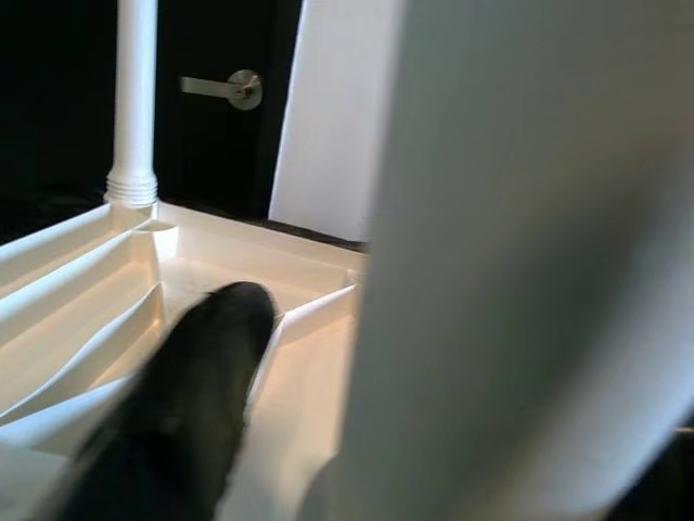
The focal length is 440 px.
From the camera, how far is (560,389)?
0.120 m

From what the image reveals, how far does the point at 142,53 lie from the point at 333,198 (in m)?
0.319

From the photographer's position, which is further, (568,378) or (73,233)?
(73,233)

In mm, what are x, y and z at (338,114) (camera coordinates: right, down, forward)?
(-12, -202, 627)

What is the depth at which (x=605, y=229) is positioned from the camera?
0.127m

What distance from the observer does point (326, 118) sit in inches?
24.78

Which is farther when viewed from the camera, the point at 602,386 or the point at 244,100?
the point at 244,100

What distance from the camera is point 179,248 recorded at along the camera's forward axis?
434 mm

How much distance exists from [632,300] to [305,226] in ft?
1.855

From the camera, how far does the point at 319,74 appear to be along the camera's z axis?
61.8cm

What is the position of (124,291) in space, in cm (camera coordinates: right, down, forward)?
(-17.9, 2.9, 35.2)

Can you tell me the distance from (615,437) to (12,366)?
0.980 feet

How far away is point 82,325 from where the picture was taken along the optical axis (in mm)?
301

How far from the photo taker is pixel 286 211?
660mm

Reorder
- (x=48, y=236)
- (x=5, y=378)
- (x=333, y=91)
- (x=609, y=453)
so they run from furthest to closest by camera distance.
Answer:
1. (x=333, y=91)
2. (x=48, y=236)
3. (x=5, y=378)
4. (x=609, y=453)

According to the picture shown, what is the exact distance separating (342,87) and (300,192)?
0.526 feet

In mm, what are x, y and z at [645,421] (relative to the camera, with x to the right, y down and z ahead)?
(68, 38, 99)

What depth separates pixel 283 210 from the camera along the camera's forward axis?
2.166 ft

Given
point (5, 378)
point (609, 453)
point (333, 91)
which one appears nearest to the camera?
point (609, 453)

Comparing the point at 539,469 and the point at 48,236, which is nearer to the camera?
the point at 539,469

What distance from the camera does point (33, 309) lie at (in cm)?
29.5

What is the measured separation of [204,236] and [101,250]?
0.302ft

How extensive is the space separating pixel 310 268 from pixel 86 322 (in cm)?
19.0
